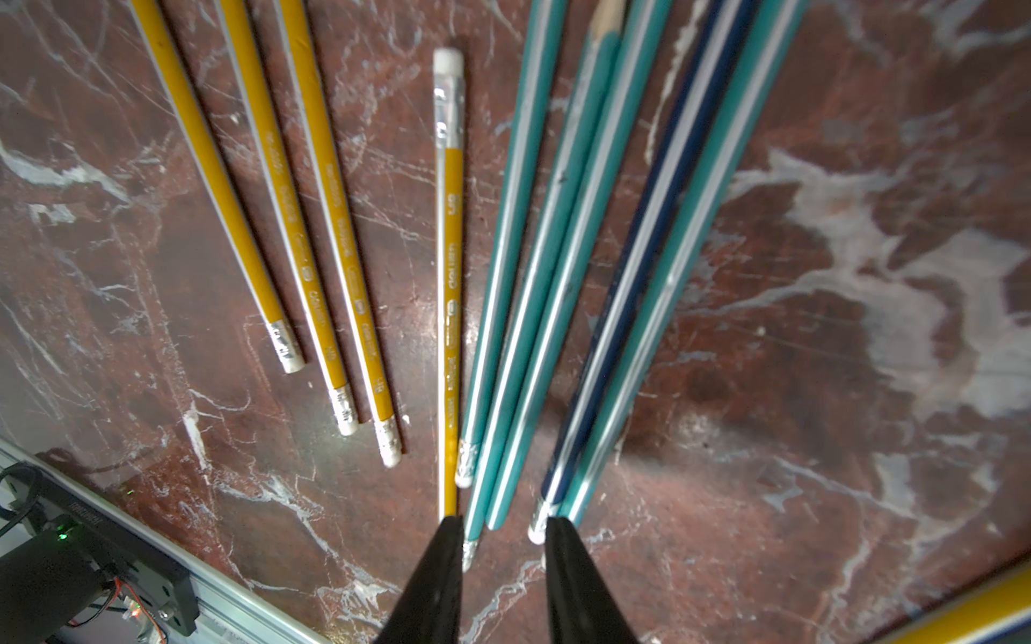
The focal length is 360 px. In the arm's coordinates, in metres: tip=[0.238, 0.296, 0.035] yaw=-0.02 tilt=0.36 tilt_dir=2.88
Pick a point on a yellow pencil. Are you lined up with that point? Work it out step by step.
Yellow pencil: pixel (152, 25)
Spot straight below the gripper: (536, 456)
Gap right in the picture ≈ -0.121 m
Gap up in the picture ≈ 0.119 m
Picture right, in the arm's axes = (cos(yaw), sin(yaw)) = (cos(-0.02), sin(-0.02)) = (1.000, -0.020)
Picture up, in the arm's axes = (-sin(yaw), cos(yaw)) = (0.020, 1.000)
Move = gap right * picture right + gap up * picture up = -0.121 * (1.000, -0.020) + 0.119 * (0.020, 1.000) = (-0.119, 0.121) m
New position = tip + move = (0.238, 0.296) + (-0.119, 0.121) = (0.119, 0.417) m
Distance to move = sqrt((-0.119)^2 + 0.121^2) = 0.170 m
Lined up (within 0.02 m)? 0.170 >= 0.02, so no
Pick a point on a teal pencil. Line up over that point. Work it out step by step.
Teal pencil: pixel (721, 153)
Spot straight below the gripper: (536, 456)
Gap right in the picture ≈ 0.037 m
Gap up in the picture ≈ 0.085 m
Picture right, in the arm's axes = (cos(yaw), sin(yaw)) = (cos(-0.02), sin(-0.02)) = (1.000, -0.020)
Picture up, in the arm's axes = (-sin(yaw), cos(yaw)) = (0.020, 1.000)
Move = gap right * picture right + gap up * picture up = 0.037 * (1.000, -0.020) + 0.085 * (0.020, 1.000) = (0.039, 0.084) m
New position = tip + move = (0.238, 0.296) + (0.039, 0.084) = (0.277, 0.380) m
Distance to move = sqrt(0.039^2 + 0.084^2) = 0.093 m
Lined up before moving (within 0.02 m)? 0.093 >= 0.02, so no
